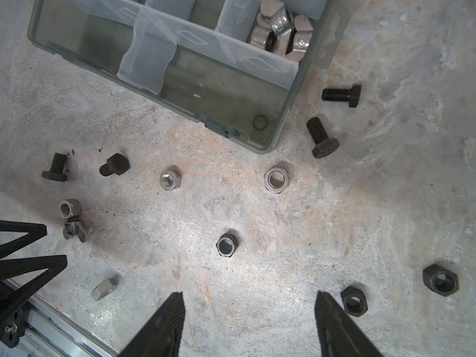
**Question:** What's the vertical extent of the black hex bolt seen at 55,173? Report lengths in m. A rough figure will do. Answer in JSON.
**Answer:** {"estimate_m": 0.02}

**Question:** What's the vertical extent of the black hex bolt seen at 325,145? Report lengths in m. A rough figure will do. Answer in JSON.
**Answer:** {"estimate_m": 0.02}

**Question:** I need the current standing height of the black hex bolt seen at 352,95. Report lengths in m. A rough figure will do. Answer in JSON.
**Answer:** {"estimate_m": 0.02}

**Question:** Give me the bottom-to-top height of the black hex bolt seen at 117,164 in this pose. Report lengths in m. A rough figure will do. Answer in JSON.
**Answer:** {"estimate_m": 0.02}

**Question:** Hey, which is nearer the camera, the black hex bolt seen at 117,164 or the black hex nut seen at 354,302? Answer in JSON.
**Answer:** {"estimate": "black hex nut"}

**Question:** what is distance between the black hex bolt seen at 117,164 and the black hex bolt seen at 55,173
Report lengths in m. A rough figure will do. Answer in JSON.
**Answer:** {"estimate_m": 0.10}

